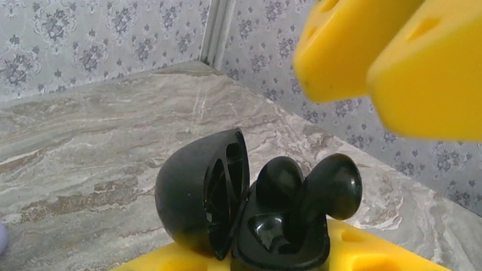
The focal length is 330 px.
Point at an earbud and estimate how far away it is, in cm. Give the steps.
Location: (280, 176)
Edges: (270, 207), (287, 156)
Size in the image = √((287 − 270)² + (207 − 156)²) = 54 px
True size ≈ 1.5 cm
Distance from the camera = focal length × true size / size in the image = 330 × 1.5 / 54 = 9.2 cm
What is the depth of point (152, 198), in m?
0.40
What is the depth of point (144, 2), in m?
0.63
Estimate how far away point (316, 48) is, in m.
0.10
